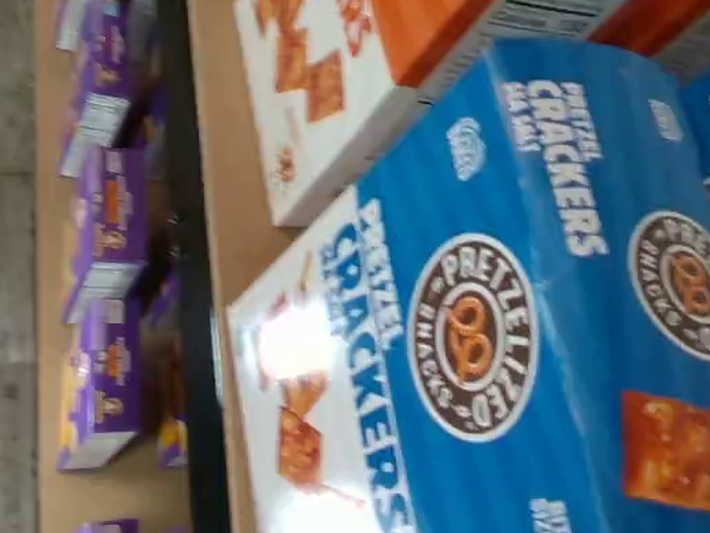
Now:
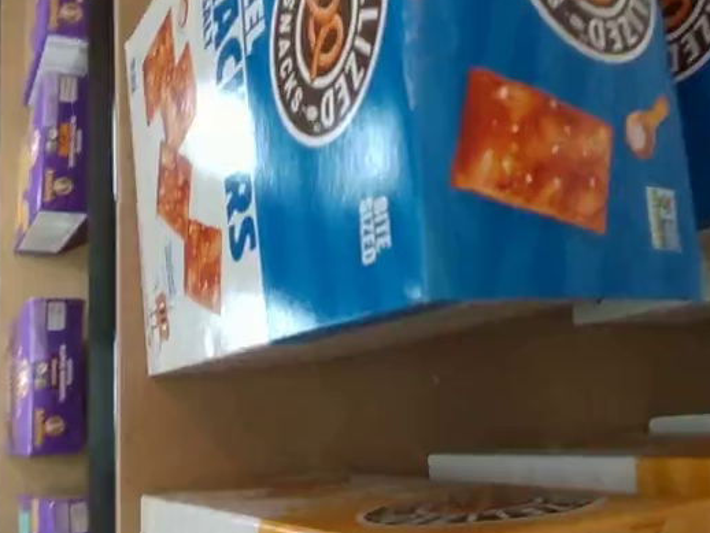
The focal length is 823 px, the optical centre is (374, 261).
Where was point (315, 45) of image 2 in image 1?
[461, 355]
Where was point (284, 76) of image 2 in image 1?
[427, 374]
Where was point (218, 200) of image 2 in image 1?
[358, 472]
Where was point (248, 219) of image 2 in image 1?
[398, 497]
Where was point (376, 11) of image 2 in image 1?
[526, 340]
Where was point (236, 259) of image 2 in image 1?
[386, 531]
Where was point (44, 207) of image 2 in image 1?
[96, 429]
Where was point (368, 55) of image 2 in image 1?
[521, 374]
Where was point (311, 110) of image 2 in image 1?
[462, 409]
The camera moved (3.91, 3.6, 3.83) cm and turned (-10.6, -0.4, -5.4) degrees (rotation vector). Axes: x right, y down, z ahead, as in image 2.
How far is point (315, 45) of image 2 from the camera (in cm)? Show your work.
Match in image 1: (461, 355)
Lens distortion: small
Corrected for the turn = (461, 355) rotated by (10.6, 0.4, 5.4) degrees = (464, 210)
Disparity in y = 210 − 45 = 165 px
Pixels from centre = 210 − 261 = -51 px
Depth = (focal length × move down − pixels from centre × move ahead) ÷ disparity = (823 × 3.6 − (-51) × 3.83) ÷ 165 = (2962.8 − (-195.33)) ÷ 165 = 3158.13 ÷ 165 = 19.1 cm
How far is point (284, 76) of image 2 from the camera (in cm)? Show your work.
Match in image 1: (427, 374)
Lens distortion: small
Corrected for the turn = (427, 374) rotated by (10.6, 0.4, 5.4) degrees = (429, 226)
Disparity in y = 226 − 76 = 150 px
Pixels from centre = 226 − 261 = -35 px
Depth = (focal length × move down − pixels from centre × move ahead) ÷ disparity = (823 × 3.6 − (-35) × 3.83) ÷ 150 = (2962.8 − (-134.05)) ÷ 150 = 3096.85 ÷ 150 = 20.6 cm
